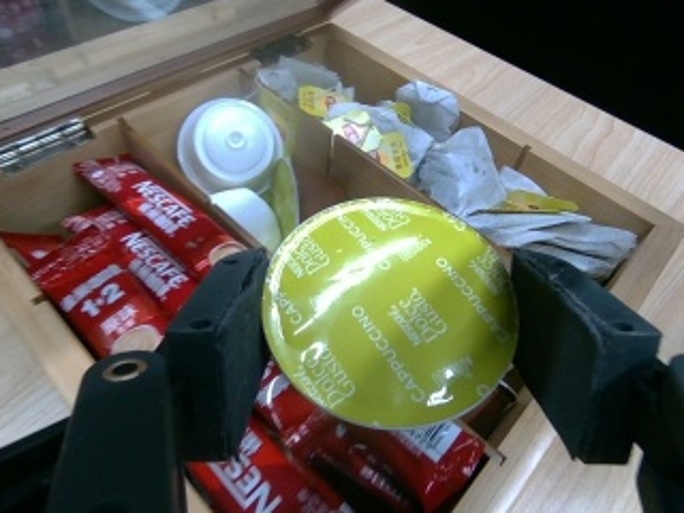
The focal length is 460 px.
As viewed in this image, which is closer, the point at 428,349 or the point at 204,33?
the point at 428,349

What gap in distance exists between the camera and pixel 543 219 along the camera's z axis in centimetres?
19.4

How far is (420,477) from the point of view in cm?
13.4

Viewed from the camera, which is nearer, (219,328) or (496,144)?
(219,328)

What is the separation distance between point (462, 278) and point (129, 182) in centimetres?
16.0

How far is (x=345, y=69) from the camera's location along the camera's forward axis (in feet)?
0.92

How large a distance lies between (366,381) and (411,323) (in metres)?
0.01

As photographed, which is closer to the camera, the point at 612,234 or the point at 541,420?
the point at 541,420

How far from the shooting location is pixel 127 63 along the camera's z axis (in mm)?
197

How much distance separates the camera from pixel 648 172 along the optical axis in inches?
13.73

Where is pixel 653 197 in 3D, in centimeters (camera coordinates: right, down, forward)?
(22.4, -4.2, 33.1)

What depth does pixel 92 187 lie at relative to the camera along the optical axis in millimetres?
201

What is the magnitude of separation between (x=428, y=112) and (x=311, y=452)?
185mm

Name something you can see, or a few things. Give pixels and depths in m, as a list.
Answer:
- round glossy yellow-green foil-topped capsule (387, 311): 0.080 m

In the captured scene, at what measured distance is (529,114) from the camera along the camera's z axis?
37.8 centimetres

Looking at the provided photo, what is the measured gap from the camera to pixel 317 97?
0.26 meters

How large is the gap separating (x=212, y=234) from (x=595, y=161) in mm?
306

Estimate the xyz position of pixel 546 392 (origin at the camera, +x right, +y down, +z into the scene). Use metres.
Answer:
(0.035, 0.023, 0.078)
